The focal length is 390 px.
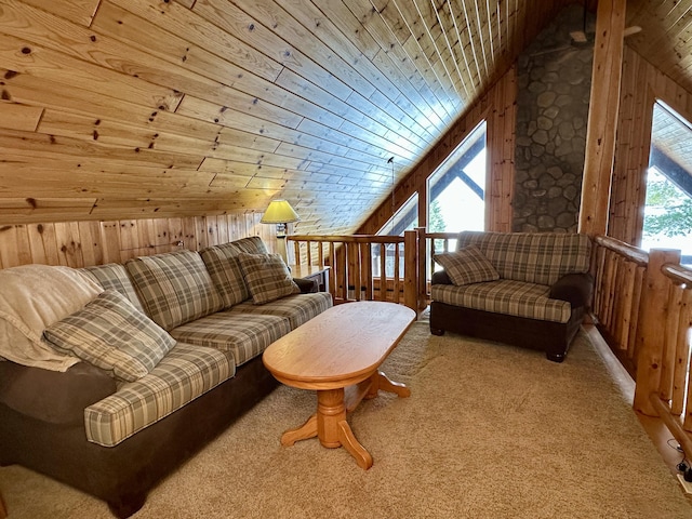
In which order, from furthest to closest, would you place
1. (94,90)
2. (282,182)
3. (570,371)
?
(282,182) → (570,371) → (94,90)

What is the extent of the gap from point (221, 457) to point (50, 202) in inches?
65.9

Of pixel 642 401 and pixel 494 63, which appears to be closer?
pixel 642 401

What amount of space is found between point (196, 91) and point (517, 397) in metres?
2.49

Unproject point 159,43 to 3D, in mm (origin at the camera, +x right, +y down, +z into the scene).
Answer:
(-803, -928, 1697)

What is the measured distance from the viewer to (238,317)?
103 inches

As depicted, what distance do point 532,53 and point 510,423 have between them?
486cm

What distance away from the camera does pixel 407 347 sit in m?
3.13

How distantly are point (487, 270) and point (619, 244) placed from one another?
95 cm

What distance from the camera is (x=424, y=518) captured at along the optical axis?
1.47 meters

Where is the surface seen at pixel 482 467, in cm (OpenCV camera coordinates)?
(60, 92, 174)

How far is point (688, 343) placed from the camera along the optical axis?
1.82 m

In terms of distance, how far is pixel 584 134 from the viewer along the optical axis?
4.97 metres

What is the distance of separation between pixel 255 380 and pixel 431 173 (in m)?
4.35

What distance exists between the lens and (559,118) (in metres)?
5.05

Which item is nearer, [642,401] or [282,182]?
[642,401]

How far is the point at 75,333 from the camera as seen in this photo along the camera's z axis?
1676mm

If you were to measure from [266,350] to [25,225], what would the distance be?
5.13ft

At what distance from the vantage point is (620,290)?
2783mm

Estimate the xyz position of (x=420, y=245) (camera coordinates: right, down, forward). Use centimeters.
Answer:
(74, -14, 394)

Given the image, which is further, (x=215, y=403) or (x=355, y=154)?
(x=355, y=154)

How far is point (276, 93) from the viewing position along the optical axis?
2.48 meters

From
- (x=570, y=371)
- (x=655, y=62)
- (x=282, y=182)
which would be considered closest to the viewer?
(x=570, y=371)
